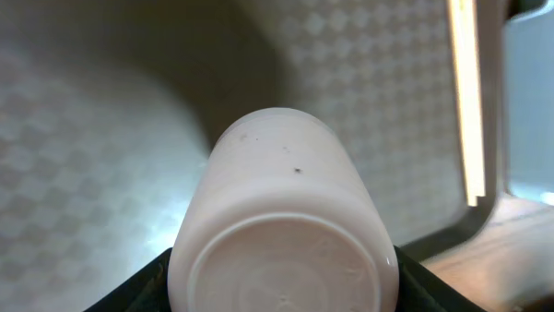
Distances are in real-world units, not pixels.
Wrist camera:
How far from the spot at pixel [409, 193] is the spot at pixel [45, 309]? Answer in a sentence.
=> Going straight from the spot at pixel [45, 309] to the spot at pixel [409, 193] covers 0.268 m.
Tell me which of the spot at pixel [120, 168] and the spot at pixel [340, 195] sits nearer to the lens. Answer in a sentence.
=> Looking at the spot at pixel [120, 168] and the spot at pixel [340, 195], what sits nearer the lens is the spot at pixel [340, 195].
What's the depth to the spot at pixel [531, 304]? Answer in a sentence.
=> Relative to the camera, the spot at pixel [531, 304] sits at a depth of 0.341 m.
What's the z-distance of the spot at pixel [409, 193] from the camera? Use a full sentence.
=> The distance from the camera to the spot at pixel [409, 193] comes out to 0.250 m.
Find the real distance, not the image one, between the spot at pixel [120, 168] and the spot at pixel [479, 155]. Answer in a sentence.
=> The distance separating the spot at pixel [120, 168] and the spot at pixel [479, 155] is roughly 0.283 m.
ok so the spot at pixel [479, 155] and the spot at pixel [45, 309], which one is further away from the camera in this shot
Answer in a sentence.
=> Between the spot at pixel [479, 155] and the spot at pixel [45, 309], the object deeper in the scene is the spot at pixel [479, 155].
